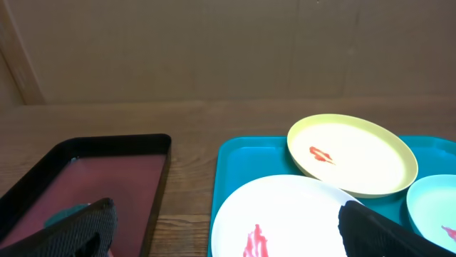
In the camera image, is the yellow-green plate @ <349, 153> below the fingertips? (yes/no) No.
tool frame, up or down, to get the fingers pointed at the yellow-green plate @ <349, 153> Down.
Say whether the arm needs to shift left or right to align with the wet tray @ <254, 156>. Right.
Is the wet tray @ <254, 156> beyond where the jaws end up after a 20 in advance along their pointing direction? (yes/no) No.
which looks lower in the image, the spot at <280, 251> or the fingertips The spot at <280, 251>.
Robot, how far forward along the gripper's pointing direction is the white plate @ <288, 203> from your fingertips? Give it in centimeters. 15.6 cm.
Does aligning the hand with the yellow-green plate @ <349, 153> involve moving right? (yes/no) Yes.
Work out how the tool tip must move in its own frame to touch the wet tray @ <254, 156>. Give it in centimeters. Right: 4.3 cm; down: 14.3 cm; forward: 26.3 cm.
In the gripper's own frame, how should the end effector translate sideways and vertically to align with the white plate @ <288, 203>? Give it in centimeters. Right: 7.8 cm; down: 14.6 cm.
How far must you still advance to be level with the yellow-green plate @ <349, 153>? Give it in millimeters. 253 mm.
